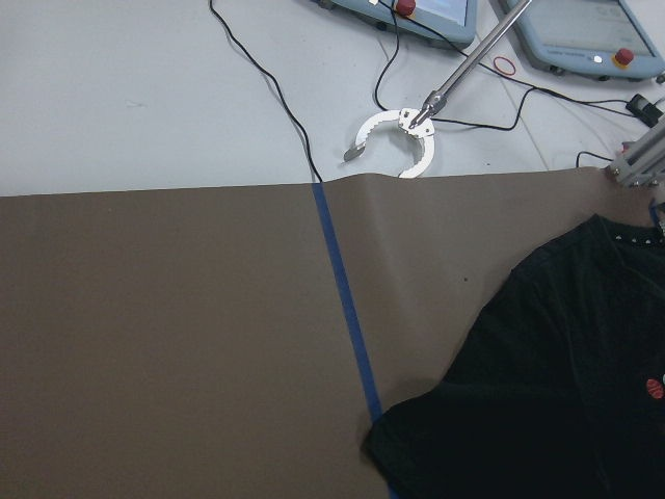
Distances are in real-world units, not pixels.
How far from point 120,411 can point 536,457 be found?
315mm

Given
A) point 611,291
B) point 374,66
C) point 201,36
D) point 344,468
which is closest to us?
point 344,468

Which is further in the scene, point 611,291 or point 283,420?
point 611,291

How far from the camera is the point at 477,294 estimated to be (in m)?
0.45

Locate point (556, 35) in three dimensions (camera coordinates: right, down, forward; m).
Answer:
(0.395, -0.383, 0.852)

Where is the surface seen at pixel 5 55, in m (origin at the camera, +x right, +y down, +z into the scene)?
(-0.384, -0.231, 0.563)

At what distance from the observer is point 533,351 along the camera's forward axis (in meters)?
0.42

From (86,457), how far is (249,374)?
11.5 centimetres

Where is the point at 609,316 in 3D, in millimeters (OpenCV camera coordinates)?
(268, 62, 468)

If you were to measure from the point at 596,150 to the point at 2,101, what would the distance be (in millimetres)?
823

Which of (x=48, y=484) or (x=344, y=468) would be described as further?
(x=344, y=468)

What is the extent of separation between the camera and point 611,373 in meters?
0.44

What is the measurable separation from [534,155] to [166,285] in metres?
0.58

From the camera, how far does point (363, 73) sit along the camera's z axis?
71.5 centimetres

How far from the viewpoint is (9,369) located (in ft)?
1.04

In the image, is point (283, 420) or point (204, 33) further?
point (204, 33)

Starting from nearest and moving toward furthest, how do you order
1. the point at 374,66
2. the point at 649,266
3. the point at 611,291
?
the point at 611,291, the point at 649,266, the point at 374,66

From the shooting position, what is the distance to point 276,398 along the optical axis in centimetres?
35.3

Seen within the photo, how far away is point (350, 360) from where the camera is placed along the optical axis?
0.38 meters

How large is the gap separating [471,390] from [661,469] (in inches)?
7.01

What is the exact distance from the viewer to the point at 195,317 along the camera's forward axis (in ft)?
1.20

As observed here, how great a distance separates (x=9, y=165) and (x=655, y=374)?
2.202 ft

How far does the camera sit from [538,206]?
51.9cm
